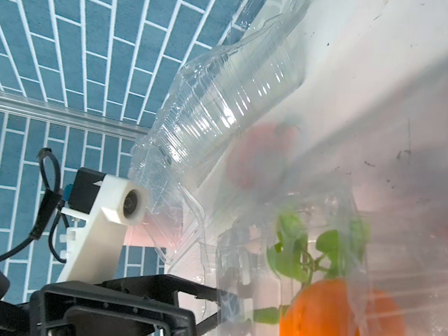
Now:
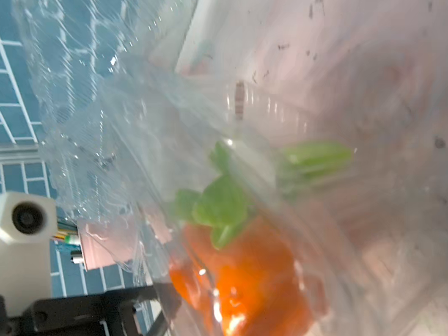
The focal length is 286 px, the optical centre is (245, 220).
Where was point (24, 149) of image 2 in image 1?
[92, 119]
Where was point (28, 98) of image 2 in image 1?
[115, 82]
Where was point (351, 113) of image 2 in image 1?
[410, 240]
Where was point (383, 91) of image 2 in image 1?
[438, 239]
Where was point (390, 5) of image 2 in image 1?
out of view
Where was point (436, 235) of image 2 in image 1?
out of view
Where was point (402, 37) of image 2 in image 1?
out of view
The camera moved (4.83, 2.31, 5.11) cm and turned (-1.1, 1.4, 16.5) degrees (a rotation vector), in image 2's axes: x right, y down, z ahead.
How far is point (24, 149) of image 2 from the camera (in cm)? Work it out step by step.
Match in image 1: (92, 119)
Lens distortion: small, but non-square pixels can throw off triangulation
Estimated depth ≈ 66.4 cm
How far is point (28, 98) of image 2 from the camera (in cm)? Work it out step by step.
Match in image 1: (115, 82)
Lens distortion: small, but non-square pixels can throw off triangulation
Estimated depth ≈ 53.0 cm
